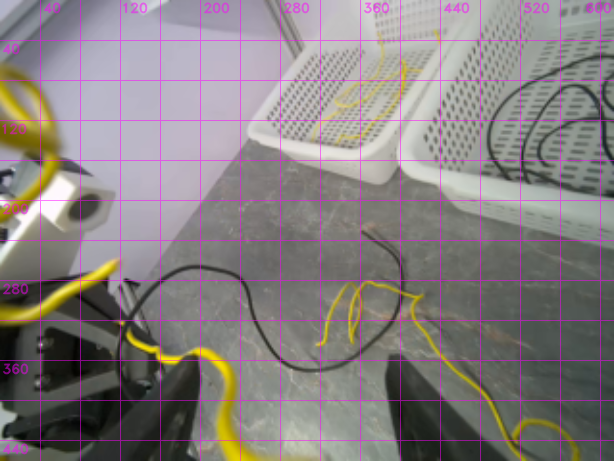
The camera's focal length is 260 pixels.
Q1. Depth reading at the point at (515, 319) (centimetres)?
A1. About 23.8 centimeters.

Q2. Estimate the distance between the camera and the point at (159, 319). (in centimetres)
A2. About 47.8 centimeters.

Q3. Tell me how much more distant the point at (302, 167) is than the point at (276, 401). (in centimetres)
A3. About 17.6 centimeters.

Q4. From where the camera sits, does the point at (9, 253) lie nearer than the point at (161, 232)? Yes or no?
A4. Yes.

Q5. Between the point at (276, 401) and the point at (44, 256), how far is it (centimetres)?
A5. About 26.1 centimeters.

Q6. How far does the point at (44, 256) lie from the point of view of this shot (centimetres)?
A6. About 16.5 centimeters.

